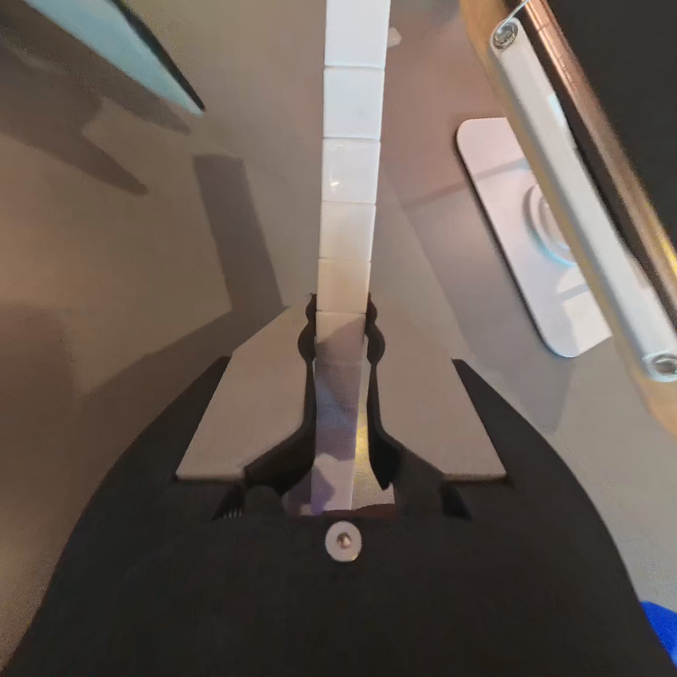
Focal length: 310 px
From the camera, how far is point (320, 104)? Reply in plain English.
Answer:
The camera is 22.3 cm from point (320, 104).
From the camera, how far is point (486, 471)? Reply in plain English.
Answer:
The camera is 6.5 cm from point (486, 471).
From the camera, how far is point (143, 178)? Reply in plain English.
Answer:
The camera is 17.2 cm from point (143, 178).
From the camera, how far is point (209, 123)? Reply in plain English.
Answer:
The camera is 19.1 cm from point (209, 123).
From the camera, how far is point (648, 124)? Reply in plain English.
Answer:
The camera is 14.9 cm from point (648, 124).
